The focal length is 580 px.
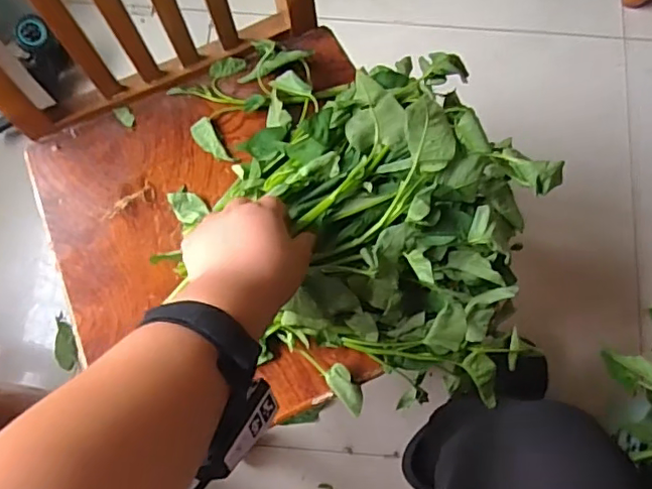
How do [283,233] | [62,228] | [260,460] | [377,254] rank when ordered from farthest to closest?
[260,460] → [62,228] → [377,254] → [283,233]

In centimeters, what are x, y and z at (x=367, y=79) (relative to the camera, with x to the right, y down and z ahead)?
(4.3, -17.1, 60.8)

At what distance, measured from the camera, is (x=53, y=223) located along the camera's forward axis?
0.595 meters

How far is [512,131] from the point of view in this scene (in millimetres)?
1131

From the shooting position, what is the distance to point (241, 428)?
1.208 ft

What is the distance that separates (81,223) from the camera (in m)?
0.595

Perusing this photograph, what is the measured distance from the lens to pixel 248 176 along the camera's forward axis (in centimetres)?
57.5

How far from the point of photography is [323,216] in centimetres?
53.4

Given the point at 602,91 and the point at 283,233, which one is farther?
the point at 602,91

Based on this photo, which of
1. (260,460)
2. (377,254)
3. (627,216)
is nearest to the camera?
(377,254)

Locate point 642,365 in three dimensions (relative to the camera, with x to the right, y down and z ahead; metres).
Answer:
(0.355, 0.136, 0.636)

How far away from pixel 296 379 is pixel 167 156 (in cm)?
26.9

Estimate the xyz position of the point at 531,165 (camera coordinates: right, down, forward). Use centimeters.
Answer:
(19.1, -7.3, 53.7)

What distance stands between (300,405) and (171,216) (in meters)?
0.229

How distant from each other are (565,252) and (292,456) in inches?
23.22

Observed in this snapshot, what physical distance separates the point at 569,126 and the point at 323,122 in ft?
2.420

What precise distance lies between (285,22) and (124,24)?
16.9cm

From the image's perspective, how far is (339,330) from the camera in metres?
0.525

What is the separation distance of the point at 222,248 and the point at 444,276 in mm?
223

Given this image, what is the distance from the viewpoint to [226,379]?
1.109ft

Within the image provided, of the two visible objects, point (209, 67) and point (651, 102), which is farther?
point (651, 102)

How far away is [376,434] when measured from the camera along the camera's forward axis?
91.9 centimetres

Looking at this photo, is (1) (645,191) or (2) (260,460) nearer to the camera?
(2) (260,460)
